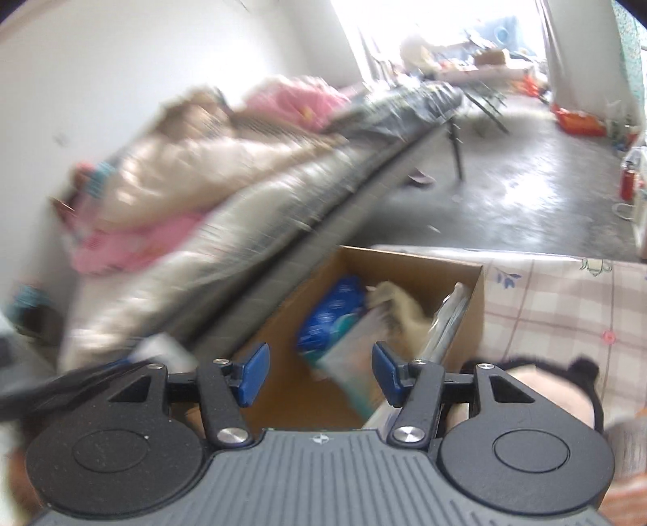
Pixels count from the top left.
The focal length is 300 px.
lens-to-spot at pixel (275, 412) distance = 0.389 meters
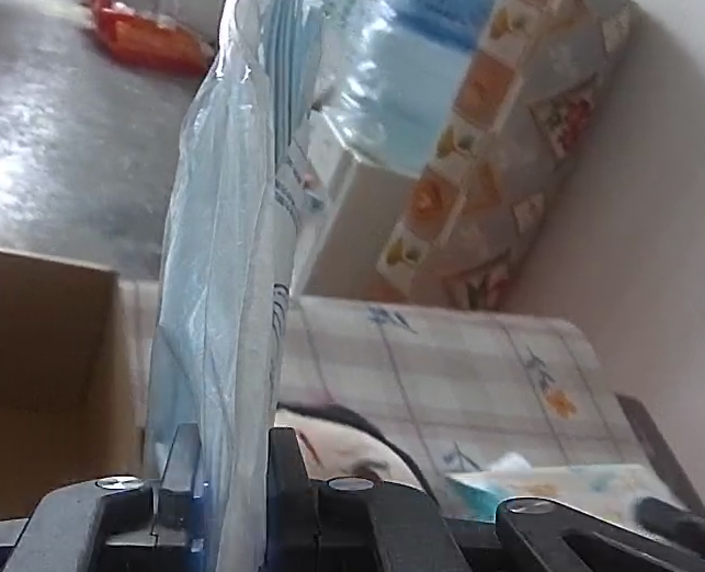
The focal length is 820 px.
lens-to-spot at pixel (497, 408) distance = 0.701 meters
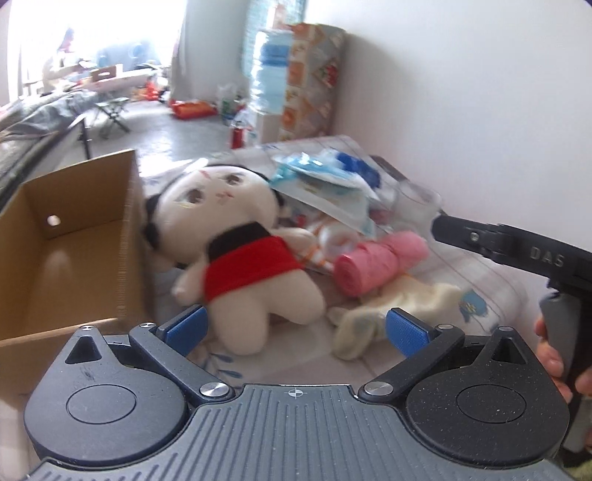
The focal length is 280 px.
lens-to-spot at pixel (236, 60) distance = 2.127 meters
